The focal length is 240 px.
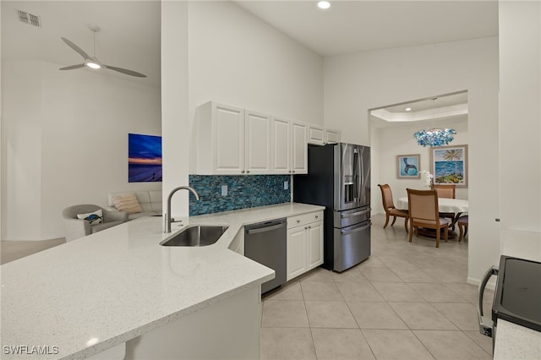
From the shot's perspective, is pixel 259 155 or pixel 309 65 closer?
pixel 259 155

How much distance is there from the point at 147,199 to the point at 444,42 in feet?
20.2

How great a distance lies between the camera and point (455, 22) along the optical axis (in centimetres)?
300

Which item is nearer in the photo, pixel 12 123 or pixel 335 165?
pixel 335 165

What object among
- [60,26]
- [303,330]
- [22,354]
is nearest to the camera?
[22,354]

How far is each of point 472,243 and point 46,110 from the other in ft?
23.9

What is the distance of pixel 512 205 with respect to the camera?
171cm

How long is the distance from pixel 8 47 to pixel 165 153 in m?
4.10

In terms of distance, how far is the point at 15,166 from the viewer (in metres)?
4.48

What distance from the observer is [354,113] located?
4.12 m

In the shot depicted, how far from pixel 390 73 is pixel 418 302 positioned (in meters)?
3.27

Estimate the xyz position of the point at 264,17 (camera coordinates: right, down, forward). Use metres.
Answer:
(-0.09, -2.23, 3.31)

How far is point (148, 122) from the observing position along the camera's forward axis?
19.0 feet

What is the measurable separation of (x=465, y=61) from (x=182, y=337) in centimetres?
431

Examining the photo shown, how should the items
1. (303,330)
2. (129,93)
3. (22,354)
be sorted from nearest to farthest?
(22,354) → (303,330) → (129,93)

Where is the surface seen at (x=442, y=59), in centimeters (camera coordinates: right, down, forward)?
(243, -170, 340)

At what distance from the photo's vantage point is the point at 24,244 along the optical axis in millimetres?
4305

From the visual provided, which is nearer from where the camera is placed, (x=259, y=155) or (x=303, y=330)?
(x=303, y=330)

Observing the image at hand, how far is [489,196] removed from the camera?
2900mm

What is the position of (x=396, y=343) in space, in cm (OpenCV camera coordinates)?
(99, 128, 189)

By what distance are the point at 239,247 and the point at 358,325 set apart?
125 cm

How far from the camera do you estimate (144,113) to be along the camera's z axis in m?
5.74

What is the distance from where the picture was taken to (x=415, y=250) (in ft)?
13.7
